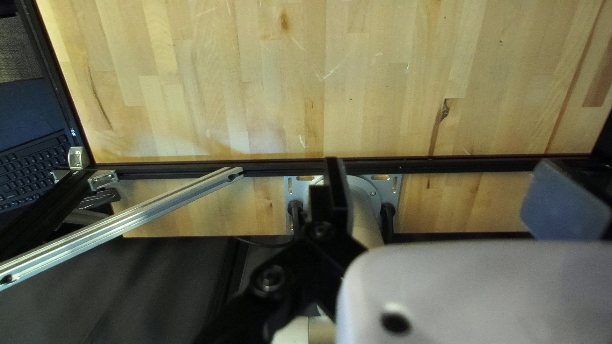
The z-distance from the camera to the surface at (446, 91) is 46.2 cm.
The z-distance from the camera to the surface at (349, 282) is 7.4 cm.
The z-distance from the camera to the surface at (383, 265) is 7.5 cm.
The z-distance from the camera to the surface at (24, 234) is 38.3 cm.
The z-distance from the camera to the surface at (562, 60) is 44.0 cm.
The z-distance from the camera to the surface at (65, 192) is 45.5 cm.
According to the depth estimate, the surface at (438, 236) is 59.6 cm from the camera.
